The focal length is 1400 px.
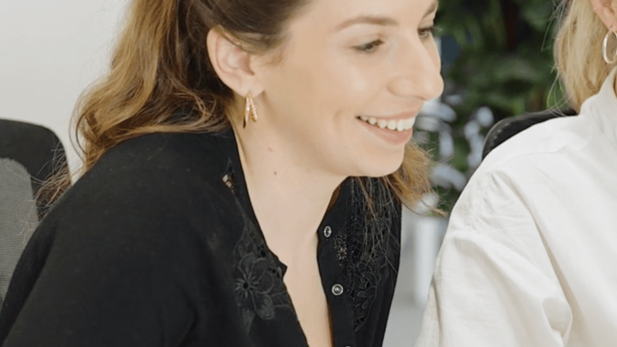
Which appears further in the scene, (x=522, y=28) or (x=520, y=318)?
(x=522, y=28)

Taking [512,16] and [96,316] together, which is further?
[512,16]

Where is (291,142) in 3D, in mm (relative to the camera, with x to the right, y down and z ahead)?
(-16, -30, 1353)

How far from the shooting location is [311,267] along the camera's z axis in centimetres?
140

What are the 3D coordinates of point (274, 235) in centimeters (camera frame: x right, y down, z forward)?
(-3, 6, 136)

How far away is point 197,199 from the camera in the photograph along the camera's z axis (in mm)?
1253

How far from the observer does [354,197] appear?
148cm

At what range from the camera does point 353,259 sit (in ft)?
4.73

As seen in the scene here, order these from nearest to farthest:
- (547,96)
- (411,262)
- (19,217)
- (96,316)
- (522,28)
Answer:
(96,316)
(19,217)
(547,96)
(522,28)
(411,262)

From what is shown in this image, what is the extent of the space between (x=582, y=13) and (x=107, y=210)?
0.70m

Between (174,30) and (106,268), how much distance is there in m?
0.32

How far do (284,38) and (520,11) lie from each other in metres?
1.49

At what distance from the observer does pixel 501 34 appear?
2752 mm

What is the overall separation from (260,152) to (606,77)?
46cm

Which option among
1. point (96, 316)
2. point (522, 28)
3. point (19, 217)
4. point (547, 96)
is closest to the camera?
point (96, 316)

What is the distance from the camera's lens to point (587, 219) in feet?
4.72

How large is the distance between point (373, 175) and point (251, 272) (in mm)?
161

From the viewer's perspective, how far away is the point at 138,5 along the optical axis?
1.40 meters

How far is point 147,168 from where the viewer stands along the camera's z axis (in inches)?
49.4

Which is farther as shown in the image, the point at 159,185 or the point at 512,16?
the point at 512,16

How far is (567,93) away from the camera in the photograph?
67.0 inches

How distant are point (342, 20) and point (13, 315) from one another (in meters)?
0.40

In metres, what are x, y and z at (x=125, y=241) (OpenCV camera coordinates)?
(-0.15, 0.06, 1.18)
